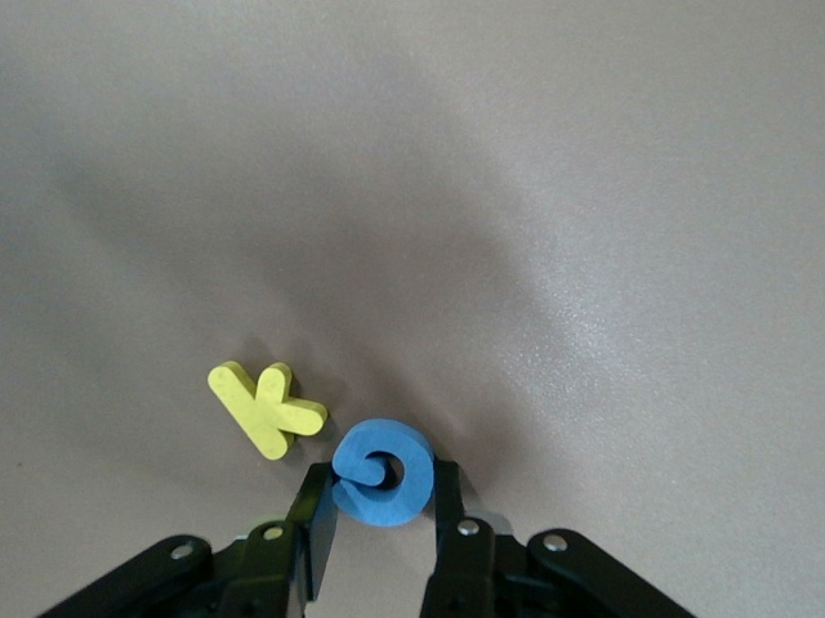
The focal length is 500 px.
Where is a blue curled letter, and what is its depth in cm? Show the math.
Location: (377, 438)
Edges: (383, 419), (383, 525)
Apparent size = 525 - 419 = 106 px
Real size ~ 3.0 cm
Depth = focal length * real size / apparent size = 500 * 3.0 / 106 = 14.2 cm
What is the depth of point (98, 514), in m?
0.162
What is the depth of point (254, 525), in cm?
16.1
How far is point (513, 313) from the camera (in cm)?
15.0
